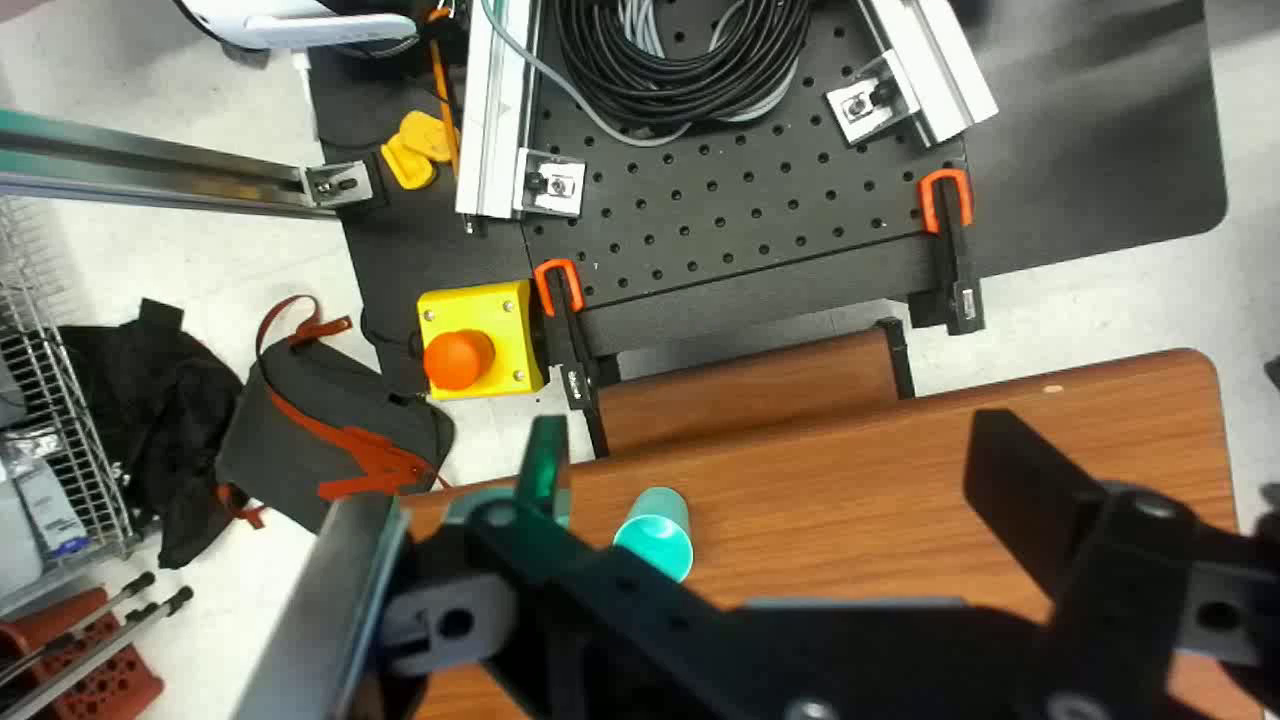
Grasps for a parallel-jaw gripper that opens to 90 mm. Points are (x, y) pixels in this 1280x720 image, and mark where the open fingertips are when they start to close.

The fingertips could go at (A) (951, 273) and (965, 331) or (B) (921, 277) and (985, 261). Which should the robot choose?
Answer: B

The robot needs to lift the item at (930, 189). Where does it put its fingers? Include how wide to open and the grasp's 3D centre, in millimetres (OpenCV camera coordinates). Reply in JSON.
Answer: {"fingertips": [[920, 258], [978, 245]], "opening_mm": 37, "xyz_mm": [203, -74, 488]}

